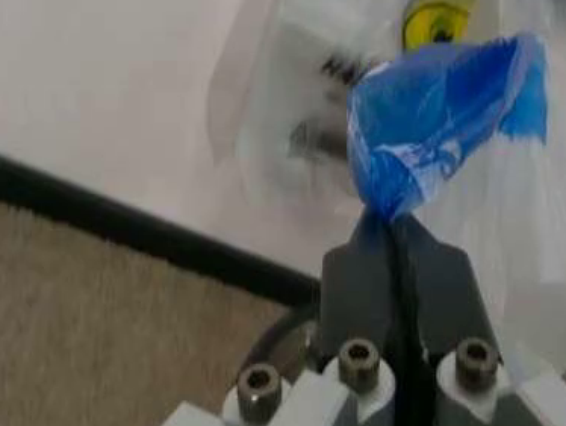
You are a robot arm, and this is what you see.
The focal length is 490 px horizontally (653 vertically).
Point x=356, y=326 is at a depth of 9.6 centimeters.
Between point x=97, y=219 and point x=362, y=381, the one lying at greater depth is point x=97, y=219.
In the real scene, point x=362, y=381 and point x=47, y=61 are separated by 50.9 centimeters, point to point.
In camera coordinates, point x=47, y=61 has a depth of 51.2 centimeters.
Out of point x=286, y=122 and point x=106, y=120, closest to the camera is point x=286, y=122.
The distance separating point x=106, y=120 and point x=442, y=123 is roughly 48.4 centimeters.
From point x=97, y=219 to point x=286, y=122 it is 28.1 centimeters.
In this image, the depth of point x=442, y=123 is roughly 12.2 centimeters.
